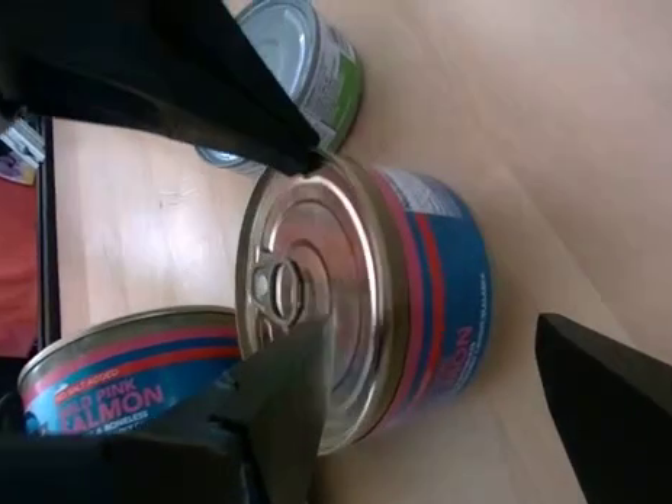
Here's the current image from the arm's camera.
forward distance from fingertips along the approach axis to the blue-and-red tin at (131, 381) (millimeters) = 29
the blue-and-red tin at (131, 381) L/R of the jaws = left
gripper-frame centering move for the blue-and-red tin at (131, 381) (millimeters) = left 90; down 30
